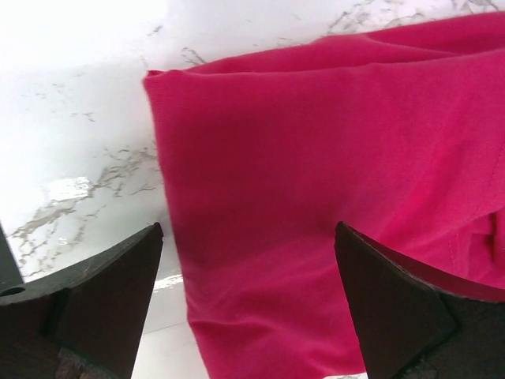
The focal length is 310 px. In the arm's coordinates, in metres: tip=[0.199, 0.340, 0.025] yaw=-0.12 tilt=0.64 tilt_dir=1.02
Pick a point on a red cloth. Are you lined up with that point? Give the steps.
Red cloth: at (372, 130)
Spot straight below the gripper: (247, 233)
Gap right in the image ≈ 0.056 m
Gap up in the image ≈ 0.048 m
Image right, in the arm's axes = (cos(yaw), sin(yaw)) = (cos(-0.12), sin(-0.12)) = (0.993, -0.120)
Image up, in the arm's axes = (-sin(yaw), cos(yaw)) = (0.120, 0.993)
Move = gap right × image right + gap up × image up = 0.056 × (0.993, -0.120) + 0.048 × (0.120, 0.993) = (0.061, 0.041) m
New position = tip + move = (0.199, 0.340) + (0.061, 0.041) = (0.260, 0.381) m
Length of the move = √(0.061² + 0.041²) = 0.073 m
Lined up (within 0.02 m)? 0.073 ≥ 0.02, so no
